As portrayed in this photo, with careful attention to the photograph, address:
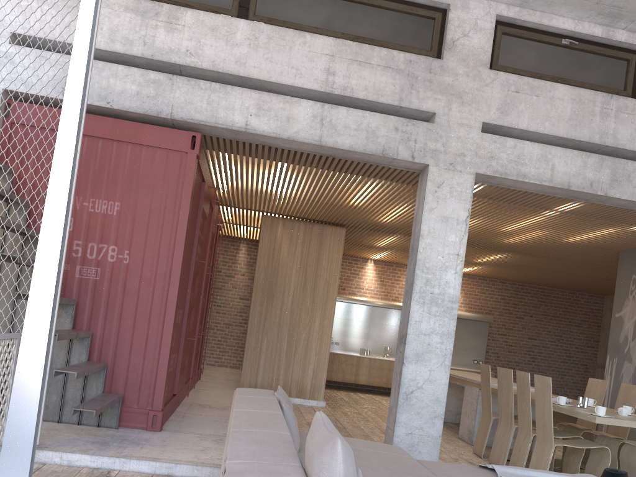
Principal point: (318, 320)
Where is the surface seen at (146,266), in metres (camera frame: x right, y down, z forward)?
(-1.75, -0.56, 5.56)

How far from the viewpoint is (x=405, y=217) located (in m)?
8.52

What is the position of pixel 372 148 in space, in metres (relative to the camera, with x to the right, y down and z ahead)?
(0.58, -1.82, 5.74)

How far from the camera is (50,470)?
4.20m

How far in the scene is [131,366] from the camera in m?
5.55

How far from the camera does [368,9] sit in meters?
5.84

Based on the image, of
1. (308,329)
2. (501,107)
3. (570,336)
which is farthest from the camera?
(570,336)

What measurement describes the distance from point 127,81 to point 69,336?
262 cm

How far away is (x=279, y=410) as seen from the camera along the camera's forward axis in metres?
3.54

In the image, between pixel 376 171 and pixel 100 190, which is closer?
pixel 100 190

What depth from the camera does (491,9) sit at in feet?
19.4

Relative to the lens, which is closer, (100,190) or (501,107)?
(100,190)

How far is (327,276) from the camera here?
9623mm

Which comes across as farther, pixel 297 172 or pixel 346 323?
pixel 346 323

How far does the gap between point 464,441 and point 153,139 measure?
581 centimetres

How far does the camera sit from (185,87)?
549cm

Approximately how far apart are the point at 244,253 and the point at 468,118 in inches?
326

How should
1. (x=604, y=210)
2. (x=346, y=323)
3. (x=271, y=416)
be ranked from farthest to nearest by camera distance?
(x=346, y=323), (x=604, y=210), (x=271, y=416)

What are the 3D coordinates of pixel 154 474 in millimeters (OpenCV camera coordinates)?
(-1330, 1258, 4443)

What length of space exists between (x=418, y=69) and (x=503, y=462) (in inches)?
177

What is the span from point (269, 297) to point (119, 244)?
415cm

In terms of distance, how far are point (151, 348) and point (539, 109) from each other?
4893 millimetres

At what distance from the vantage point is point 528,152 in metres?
5.96
